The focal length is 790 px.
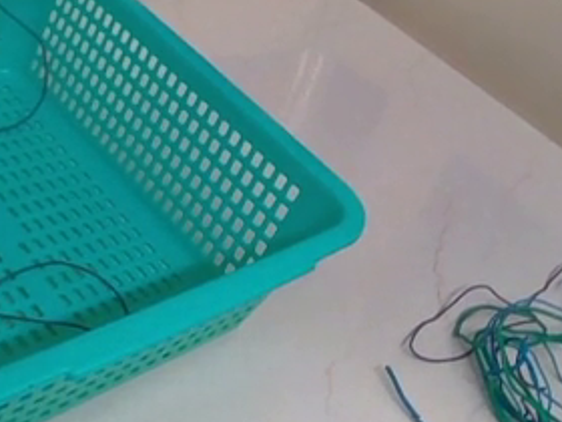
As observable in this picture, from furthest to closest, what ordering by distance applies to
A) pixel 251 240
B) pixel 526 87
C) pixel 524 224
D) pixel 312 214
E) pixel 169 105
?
pixel 526 87
pixel 524 224
pixel 169 105
pixel 251 240
pixel 312 214

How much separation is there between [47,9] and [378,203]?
0.935 ft

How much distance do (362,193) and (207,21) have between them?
0.252m

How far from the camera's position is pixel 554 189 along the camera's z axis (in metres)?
0.706

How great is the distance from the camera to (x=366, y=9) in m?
0.875

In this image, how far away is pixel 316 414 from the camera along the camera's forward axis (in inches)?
17.53

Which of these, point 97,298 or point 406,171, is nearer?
point 97,298

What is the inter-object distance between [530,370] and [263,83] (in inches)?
13.02

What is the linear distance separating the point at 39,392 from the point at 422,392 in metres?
0.243

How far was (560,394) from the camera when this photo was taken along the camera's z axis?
516 millimetres

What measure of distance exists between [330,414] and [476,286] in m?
0.177

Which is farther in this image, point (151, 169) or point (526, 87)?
point (526, 87)

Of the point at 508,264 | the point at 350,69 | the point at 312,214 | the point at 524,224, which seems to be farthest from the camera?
the point at 350,69

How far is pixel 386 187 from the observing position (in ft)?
2.069

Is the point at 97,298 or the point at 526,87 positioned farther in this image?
the point at 526,87

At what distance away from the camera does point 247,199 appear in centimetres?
46.8

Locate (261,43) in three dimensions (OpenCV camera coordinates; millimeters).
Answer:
(-18, -159, 745)

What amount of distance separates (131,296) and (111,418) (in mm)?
82

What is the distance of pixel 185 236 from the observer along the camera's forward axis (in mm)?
501

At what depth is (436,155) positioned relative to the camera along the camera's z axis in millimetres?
689

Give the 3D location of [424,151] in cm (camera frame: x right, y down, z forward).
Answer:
(12.4, -5.1, 68.6)

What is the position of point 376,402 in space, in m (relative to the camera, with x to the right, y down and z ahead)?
(0.055, 0.112, 0.465)

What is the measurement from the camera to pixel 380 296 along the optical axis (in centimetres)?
53.3
